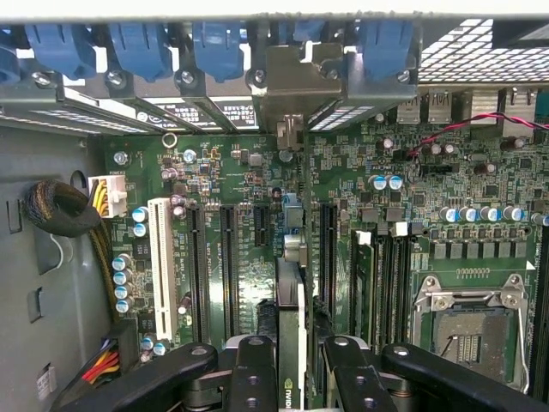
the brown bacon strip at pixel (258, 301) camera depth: No brown bacon strip in view.
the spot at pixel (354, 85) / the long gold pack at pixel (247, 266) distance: Not in the image.
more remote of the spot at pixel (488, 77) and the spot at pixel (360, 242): The spot at pixel (360, 242).
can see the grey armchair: NO.
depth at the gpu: 12.9 centimeters.
